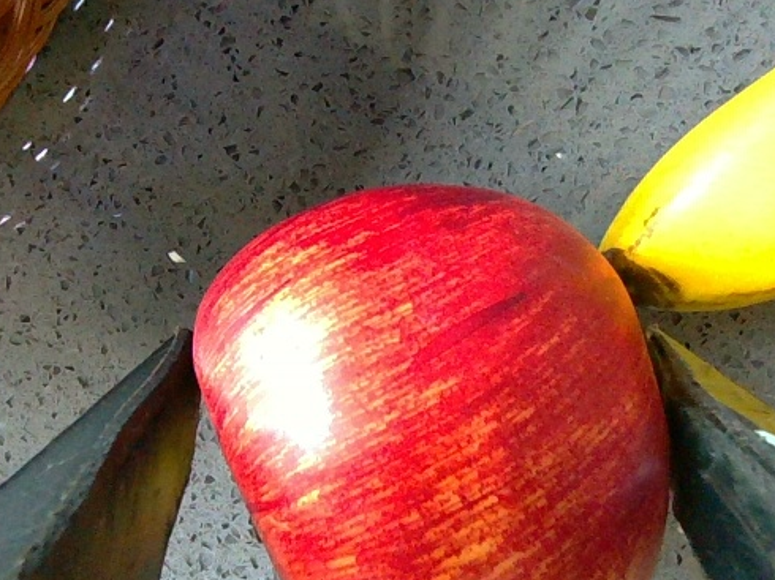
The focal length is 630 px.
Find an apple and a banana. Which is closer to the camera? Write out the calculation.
Apple: pixel (426, 370), depth ≈ 7.0 cm
Banana: pixel (748, 215), depth ≈ 10.4 cm
Depths: 7.0 < 10.4
Answer: apple
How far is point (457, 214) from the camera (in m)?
0.08
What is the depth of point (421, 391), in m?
0.07
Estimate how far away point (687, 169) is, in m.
0.11
